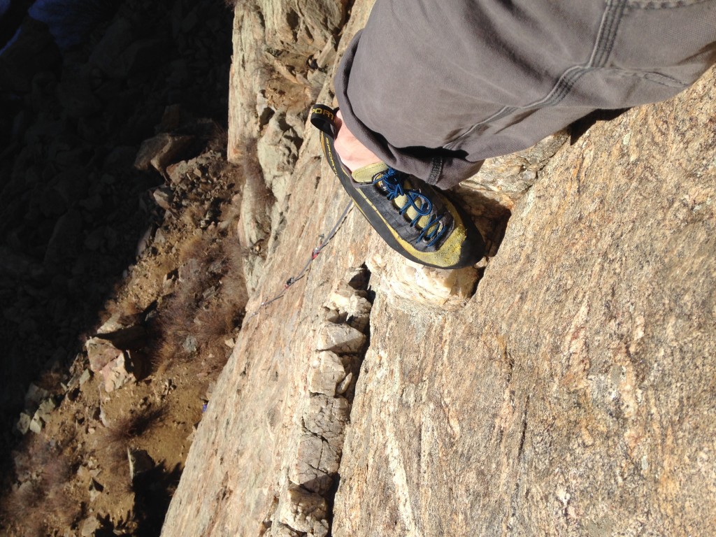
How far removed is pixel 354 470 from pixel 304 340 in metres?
1.16

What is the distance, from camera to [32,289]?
10875 millimetres

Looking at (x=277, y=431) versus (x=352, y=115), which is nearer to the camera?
(x=352, y=115)

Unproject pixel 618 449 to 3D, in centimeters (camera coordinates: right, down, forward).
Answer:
(68, 48, 126)

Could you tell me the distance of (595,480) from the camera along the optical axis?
131 centimetres

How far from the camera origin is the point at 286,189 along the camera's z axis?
22.3 ft

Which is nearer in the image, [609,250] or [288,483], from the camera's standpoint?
[609,250]

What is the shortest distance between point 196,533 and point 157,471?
439cm

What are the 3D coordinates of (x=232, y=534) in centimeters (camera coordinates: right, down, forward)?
(-98, 208, 377)

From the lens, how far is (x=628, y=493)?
3.96 ft

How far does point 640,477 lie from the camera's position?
119 cm

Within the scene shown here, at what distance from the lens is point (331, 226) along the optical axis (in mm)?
4246

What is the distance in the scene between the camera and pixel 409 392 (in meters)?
2.45

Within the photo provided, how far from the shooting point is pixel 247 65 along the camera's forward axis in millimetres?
7531

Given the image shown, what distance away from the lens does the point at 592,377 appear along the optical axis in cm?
141

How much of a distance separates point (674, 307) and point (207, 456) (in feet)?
16.7

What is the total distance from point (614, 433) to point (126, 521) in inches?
351

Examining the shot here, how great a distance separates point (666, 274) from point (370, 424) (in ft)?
6.21

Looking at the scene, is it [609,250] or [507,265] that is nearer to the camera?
[609,250]

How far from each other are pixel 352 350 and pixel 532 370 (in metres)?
1.67

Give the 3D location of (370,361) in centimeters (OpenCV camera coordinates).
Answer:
(8, 58, 303)

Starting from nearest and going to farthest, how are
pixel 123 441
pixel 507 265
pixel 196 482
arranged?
pixel 507 265 → pixel 196 482 → pixel 123 441

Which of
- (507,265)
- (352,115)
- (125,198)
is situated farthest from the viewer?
(125,198)
